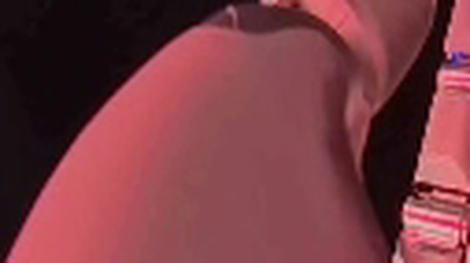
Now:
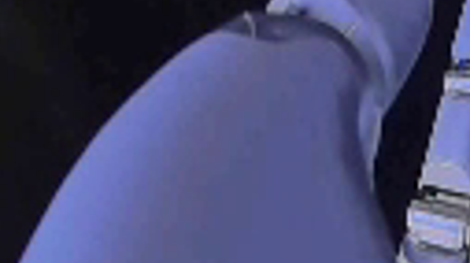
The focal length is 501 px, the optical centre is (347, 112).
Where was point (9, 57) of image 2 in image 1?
out of view
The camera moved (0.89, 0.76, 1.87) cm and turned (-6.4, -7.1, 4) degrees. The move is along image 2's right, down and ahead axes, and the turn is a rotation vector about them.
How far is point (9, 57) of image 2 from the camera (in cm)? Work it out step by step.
Match in image 1: out of view, so can't triangulate
Estimated depth: about 80.0 cm
